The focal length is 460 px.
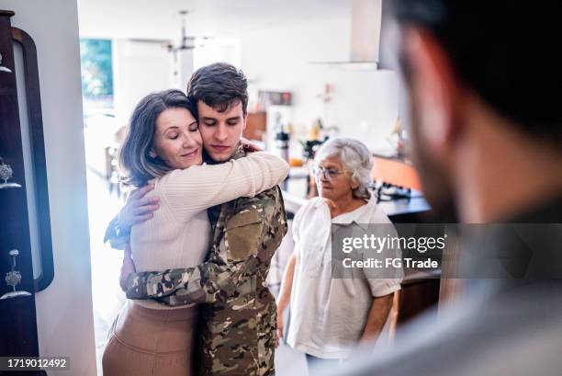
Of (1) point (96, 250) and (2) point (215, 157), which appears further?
(1) point (96, 250)

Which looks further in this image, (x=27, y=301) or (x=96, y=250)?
(x=96, y=250)

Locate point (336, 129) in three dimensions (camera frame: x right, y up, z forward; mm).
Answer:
(713, 754, 5953)

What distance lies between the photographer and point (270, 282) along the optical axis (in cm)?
352

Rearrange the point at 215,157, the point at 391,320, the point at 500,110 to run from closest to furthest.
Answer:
1. the point at 500,110
2. the point at 215,157
3. the point at 391,320

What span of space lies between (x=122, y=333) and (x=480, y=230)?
1057 millimetres

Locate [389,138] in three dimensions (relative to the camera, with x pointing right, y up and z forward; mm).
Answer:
(1091, 497, 4652)

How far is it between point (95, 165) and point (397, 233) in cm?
588

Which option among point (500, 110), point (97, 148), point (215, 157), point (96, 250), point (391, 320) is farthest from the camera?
point (97, 148)

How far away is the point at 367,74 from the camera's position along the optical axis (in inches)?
209

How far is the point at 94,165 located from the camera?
6.63 metres

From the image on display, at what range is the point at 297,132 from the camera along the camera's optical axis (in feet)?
22.6

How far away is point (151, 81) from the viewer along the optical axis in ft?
29.3

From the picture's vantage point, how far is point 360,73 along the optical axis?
543 cm

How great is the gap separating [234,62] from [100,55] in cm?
272

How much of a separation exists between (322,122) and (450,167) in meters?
6.03

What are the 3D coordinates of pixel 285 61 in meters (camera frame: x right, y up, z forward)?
(0.06, 1.91, 7.00)

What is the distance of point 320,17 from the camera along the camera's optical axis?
5.42m

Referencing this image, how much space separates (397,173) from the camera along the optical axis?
353cm

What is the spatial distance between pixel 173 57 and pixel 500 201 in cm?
731

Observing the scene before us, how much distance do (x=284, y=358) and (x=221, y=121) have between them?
71.8 inches

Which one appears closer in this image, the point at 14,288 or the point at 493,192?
the point at 493,192

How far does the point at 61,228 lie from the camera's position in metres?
1.63
